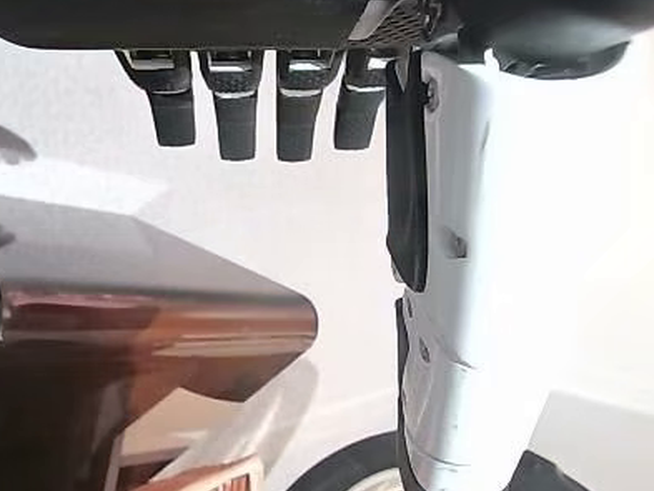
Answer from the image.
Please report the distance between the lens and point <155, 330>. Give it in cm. 34.7 cm
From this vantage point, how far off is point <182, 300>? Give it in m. 0.368 m
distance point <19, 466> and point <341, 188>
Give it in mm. 728 mm
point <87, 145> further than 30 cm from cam Yes
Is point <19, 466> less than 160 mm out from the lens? No
